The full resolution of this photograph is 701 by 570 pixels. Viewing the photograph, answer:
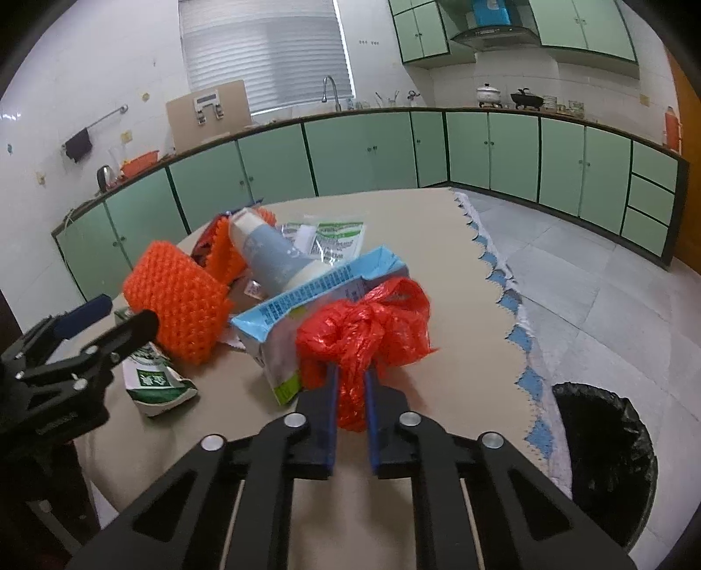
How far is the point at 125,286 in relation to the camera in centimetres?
18.2

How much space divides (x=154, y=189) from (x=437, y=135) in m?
2.252

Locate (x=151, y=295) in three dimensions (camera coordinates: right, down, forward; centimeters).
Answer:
(-16.2, -0.3, 17.5)

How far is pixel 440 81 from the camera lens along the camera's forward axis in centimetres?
218.0

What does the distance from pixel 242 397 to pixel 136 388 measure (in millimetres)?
85

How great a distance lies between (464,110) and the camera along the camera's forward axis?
5.722 feet

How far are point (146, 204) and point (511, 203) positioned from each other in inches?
101.35

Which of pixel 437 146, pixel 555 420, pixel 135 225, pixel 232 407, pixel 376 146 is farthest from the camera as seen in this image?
pixel 437 146

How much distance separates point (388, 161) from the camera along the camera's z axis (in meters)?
1.881

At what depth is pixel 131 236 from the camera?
1.171 meters

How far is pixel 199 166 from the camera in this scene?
1.244 meters

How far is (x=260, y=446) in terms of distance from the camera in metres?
0.065

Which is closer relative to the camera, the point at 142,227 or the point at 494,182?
the point at 142,227

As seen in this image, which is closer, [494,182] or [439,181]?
[494,182]

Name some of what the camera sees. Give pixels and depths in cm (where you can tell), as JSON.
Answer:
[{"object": "clear green-printed sachet", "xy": [333, 237]}, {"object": "crumpled red plastic bag", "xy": [368, 325], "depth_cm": 13.2}, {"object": "tiled floor", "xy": [592, 272]}, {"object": "light blue milk carton", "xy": [316, 303], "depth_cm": 15.6}, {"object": "black bag", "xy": [614, 443]}]

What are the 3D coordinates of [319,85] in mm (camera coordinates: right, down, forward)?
(-278, -1851, 1790)

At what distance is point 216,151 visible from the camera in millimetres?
1260

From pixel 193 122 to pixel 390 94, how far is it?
74.92 inches
